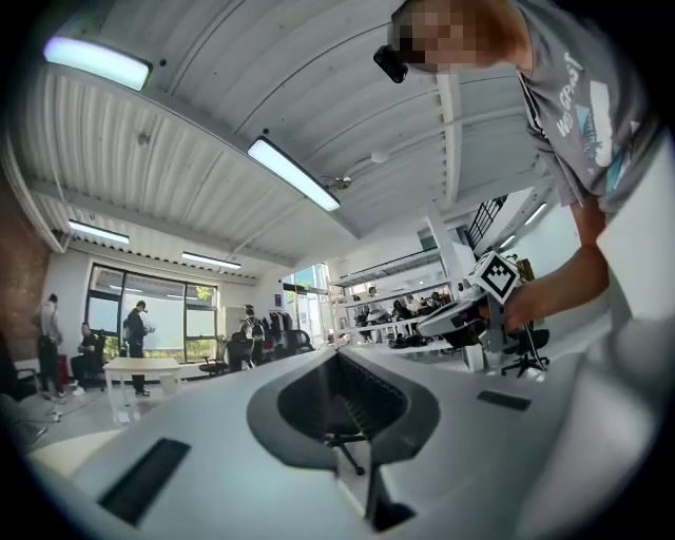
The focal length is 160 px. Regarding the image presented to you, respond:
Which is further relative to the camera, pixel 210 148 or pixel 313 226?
pixel 313 226

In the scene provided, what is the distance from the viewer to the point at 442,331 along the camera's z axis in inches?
8.67

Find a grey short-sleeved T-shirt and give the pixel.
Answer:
[575, 96]

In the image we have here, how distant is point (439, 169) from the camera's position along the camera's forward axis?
6.165ft

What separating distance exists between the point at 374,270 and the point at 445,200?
1921 mm

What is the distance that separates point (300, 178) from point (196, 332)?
457.4 cm

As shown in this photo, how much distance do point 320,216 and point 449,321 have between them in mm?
2654

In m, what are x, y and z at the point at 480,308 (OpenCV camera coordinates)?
(0.227, 0.063, 0.195)

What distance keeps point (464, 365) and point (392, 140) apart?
10.195ft

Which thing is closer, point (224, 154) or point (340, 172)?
point (224, 154)

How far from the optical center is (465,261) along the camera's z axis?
414.1cm

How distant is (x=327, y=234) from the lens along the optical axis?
3.24 meters

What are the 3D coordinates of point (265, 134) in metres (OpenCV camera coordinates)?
(-0.681, -1.294, 1.178)

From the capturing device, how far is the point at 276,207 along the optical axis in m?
2.21

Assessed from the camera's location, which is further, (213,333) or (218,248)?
(213,333)

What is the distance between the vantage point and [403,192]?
233.5cm

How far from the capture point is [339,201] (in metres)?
1.89

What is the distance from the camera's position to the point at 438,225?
2465mm
